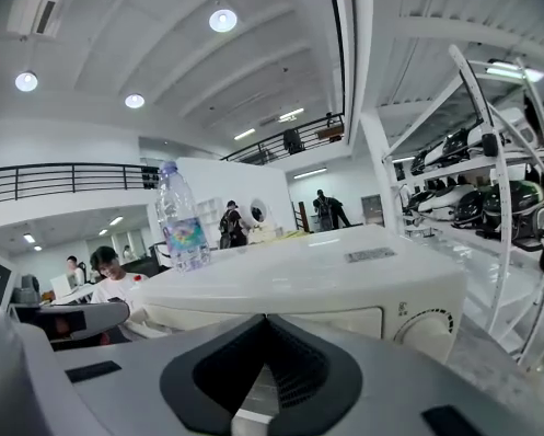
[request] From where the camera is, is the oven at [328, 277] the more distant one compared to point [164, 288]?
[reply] no
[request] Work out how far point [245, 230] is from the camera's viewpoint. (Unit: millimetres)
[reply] Its depth is about 3882 millimetres.
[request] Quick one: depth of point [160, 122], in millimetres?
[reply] It's roughly 4462 millimetres from the lens.
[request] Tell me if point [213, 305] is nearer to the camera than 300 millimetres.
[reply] yes
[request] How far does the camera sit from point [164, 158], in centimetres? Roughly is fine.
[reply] The camera is 491 centimetres from point [164, 158].
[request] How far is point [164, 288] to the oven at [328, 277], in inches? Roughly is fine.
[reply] ~8 inches
